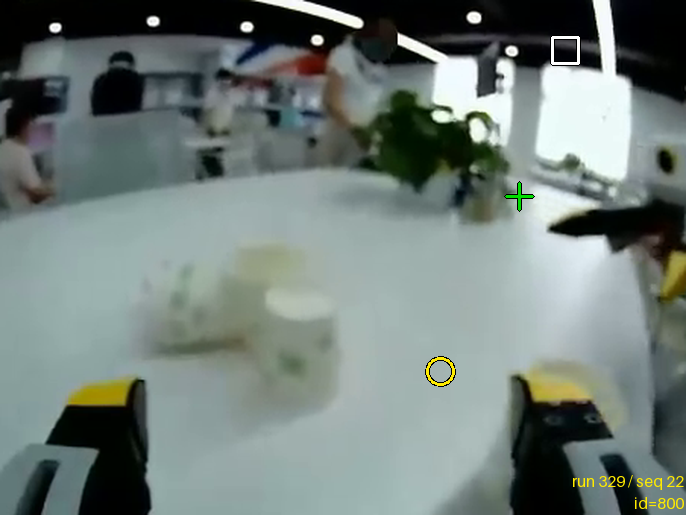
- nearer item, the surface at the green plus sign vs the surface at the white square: the surface at the green plus sign
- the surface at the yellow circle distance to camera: 0.277 m
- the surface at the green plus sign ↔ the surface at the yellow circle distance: 1.150 m
